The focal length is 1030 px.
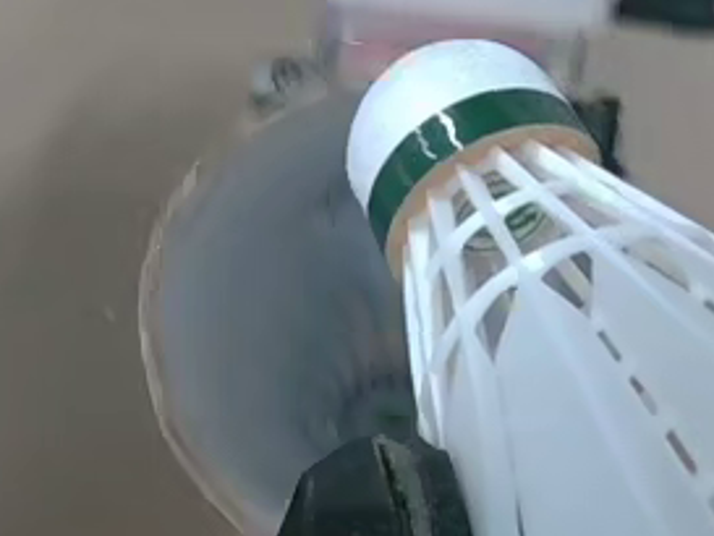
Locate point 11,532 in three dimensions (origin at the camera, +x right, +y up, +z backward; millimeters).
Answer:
(-87, -67, -253)

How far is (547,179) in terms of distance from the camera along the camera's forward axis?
97 millimetres

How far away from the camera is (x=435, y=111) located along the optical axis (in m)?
0.10

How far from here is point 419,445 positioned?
0.256 feet

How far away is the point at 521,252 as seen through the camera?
0.301 ft

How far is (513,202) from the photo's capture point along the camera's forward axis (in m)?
0.09

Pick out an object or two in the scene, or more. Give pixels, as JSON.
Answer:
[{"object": "shuttlecock", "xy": [668, 432]}]

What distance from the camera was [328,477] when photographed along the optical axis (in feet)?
0.24

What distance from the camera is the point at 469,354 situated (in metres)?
0.08

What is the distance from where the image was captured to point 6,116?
0.37m
